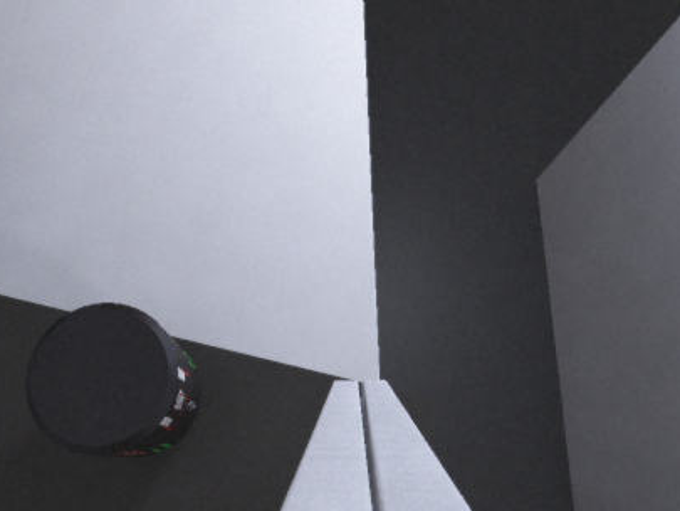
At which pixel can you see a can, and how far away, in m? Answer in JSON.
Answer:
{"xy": [111, 384], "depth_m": 0.353}

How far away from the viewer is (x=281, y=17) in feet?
1.775

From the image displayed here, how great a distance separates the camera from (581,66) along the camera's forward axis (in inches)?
51.32

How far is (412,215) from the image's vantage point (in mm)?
1206

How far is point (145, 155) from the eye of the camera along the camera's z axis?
0.504 meters

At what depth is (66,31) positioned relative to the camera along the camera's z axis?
1.725ft

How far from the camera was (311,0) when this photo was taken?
547 mm

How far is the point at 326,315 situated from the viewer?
48.3 centimetres

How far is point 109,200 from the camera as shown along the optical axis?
49.4 centimetres
